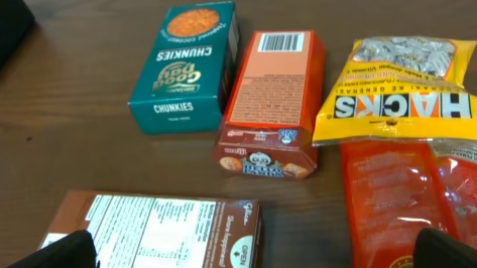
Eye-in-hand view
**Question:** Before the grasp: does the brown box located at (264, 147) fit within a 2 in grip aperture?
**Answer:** no

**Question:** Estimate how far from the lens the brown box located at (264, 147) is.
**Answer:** 23.2 cm

